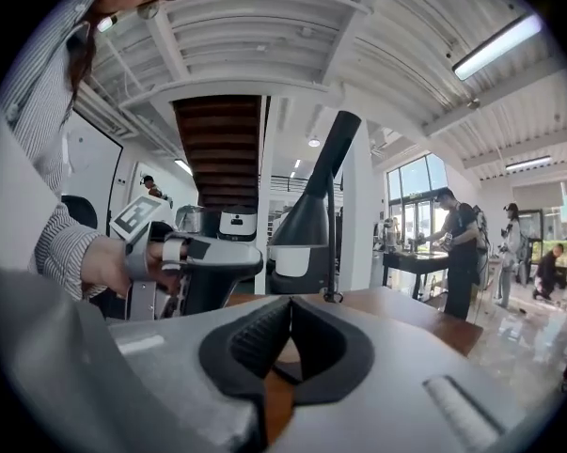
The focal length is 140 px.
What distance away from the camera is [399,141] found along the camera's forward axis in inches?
181.89

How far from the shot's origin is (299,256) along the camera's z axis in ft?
5.223

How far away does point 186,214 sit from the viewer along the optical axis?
2037 mm

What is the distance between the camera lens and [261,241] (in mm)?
1395

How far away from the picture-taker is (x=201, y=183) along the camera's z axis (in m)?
2.646

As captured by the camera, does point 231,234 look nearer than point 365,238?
No

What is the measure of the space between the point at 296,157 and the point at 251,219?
5.343 metres

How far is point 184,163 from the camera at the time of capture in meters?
2.980

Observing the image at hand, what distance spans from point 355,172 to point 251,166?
1926 mm

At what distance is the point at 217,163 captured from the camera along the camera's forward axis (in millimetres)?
2412

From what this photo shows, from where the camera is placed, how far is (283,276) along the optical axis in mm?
1621

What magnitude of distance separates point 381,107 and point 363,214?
167.9 centimetres

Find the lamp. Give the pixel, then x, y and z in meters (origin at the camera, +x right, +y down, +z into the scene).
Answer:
[309,213], at (0.047, -0.023, 0.250)

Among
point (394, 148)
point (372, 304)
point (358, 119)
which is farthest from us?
point (394, 148)

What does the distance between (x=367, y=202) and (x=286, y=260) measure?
3.492ft

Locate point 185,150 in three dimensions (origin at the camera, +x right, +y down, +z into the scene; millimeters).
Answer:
(-1680, -1287, 2009)

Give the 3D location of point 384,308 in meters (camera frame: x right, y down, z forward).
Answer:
(0.463, 0.384, 0.515)

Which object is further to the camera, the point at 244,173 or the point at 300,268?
the point at 244,173
